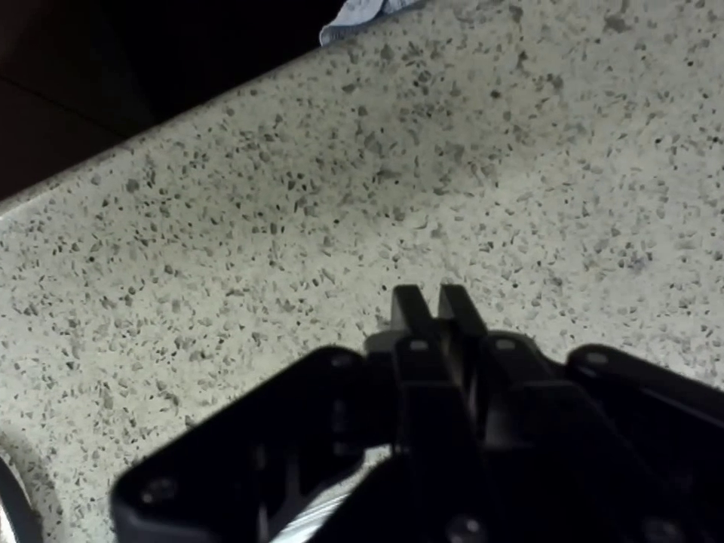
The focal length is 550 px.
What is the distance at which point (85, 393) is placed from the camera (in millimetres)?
239

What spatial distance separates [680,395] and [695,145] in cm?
16.9

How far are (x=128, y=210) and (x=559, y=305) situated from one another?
0.191m

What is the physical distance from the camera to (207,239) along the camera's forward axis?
237mm

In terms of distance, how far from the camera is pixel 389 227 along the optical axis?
239 mm

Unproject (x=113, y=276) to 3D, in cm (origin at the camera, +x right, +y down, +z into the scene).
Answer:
(-10.9, 0.2, 23.8)

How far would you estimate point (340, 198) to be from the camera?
23.8 cm

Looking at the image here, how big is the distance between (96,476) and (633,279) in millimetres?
249

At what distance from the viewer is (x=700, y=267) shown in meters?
0.242

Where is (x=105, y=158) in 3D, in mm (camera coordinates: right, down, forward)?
(-112, -49, 237)

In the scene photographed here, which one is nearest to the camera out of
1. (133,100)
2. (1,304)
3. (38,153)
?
(1,304)

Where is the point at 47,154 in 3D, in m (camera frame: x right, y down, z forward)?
(-0.288, -0.108, 0.494)

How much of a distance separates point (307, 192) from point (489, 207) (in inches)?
3.07

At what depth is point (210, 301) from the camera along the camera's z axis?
239 millimetres

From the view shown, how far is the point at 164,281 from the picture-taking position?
238mm

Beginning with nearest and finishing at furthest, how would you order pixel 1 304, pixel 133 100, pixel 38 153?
pixel 1 304, pixel 38 153, pixel 133 100

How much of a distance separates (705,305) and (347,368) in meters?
0.194

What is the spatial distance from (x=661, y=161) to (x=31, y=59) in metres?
0.591

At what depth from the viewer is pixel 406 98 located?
236 mm

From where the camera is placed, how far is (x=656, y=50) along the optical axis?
0.237 meters

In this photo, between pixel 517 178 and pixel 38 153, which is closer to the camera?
pixel 517 178

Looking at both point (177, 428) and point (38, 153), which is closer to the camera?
point (177, 428)

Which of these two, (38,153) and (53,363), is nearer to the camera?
(53,363)
